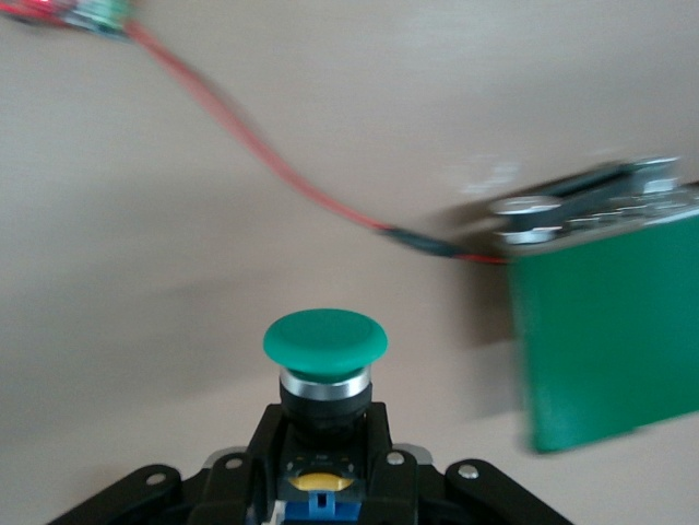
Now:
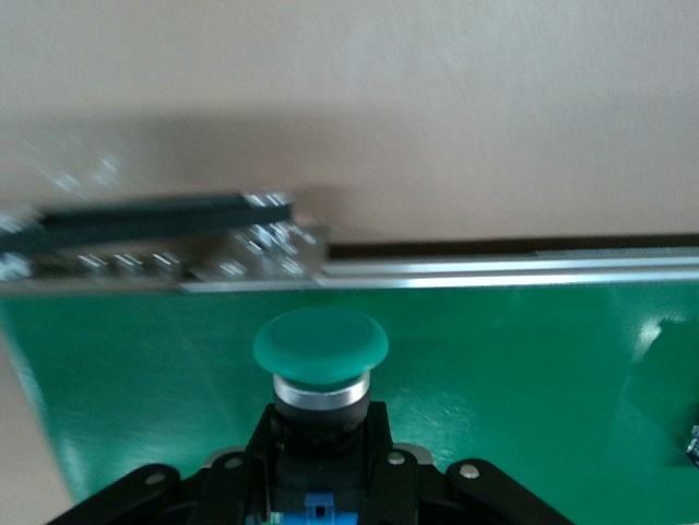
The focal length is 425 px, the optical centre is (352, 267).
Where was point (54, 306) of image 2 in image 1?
[573, 254]
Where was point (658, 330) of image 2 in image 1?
out of view
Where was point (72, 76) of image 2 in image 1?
[494, 108]
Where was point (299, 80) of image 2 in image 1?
[644, 77]
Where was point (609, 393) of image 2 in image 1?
out of view
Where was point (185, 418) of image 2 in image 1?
[638, 325]
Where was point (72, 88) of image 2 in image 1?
[493, 116]
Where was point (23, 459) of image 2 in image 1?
[408, 432]
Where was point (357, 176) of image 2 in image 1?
[679, 137]
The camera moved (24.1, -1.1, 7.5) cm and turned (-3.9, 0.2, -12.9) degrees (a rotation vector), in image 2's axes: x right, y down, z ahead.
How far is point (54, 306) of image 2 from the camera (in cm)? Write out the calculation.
Same point in image 1: (573, 254)
Lens distortion: small
Corrected for the turn = (573, 254) rotated by (3.9, -0.2, 12.9) degrees = (572, 275)
Shift in x = 572 − 54 = 518 px
Pixels from centre = 572 − 352 = 220 px
Depth = (focal length × move right − pixels from centre × move ahead) / shift = (425 × 24.1 − 220 × 7.5) / 518 = (10242.5 − 1650) / 518 = 8592.5 / 518 = 16.6 cm
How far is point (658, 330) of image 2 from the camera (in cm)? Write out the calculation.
Same point in image 1: out of view, so can't triangulate
Depth ≈ 17.7 cm
